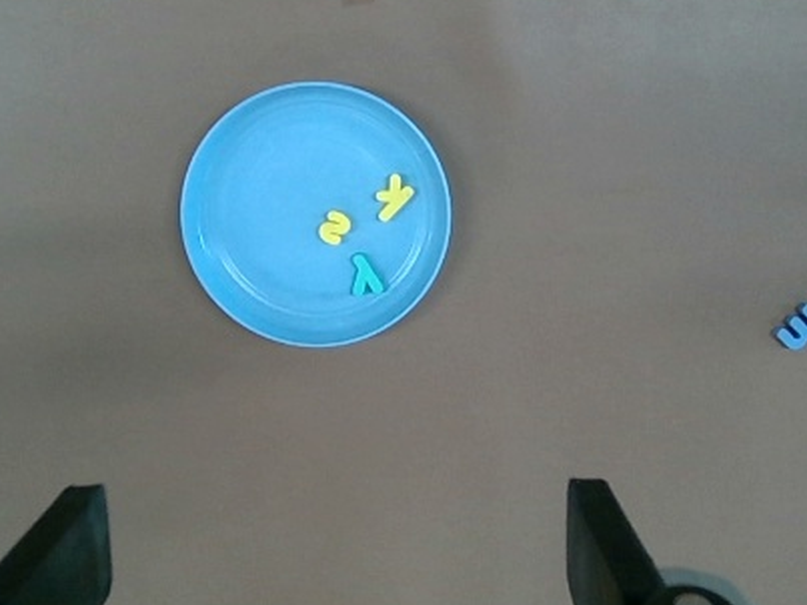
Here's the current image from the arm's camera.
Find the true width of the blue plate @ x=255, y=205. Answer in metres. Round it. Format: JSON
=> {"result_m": 0.20}
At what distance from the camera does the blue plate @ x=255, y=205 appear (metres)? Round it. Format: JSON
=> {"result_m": 0.59}
